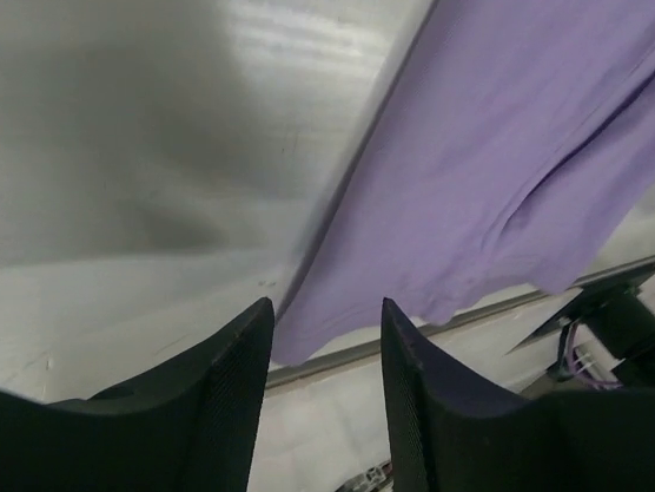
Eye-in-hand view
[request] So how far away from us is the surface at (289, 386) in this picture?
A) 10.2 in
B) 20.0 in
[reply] A
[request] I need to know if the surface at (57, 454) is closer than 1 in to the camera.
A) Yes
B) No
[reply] B
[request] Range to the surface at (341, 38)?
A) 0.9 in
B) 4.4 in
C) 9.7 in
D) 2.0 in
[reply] B
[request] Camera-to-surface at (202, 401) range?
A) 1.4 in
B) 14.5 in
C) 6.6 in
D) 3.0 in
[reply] D
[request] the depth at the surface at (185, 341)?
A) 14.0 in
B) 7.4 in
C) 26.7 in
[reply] B
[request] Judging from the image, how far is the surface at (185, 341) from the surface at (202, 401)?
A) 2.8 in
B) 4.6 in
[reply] B
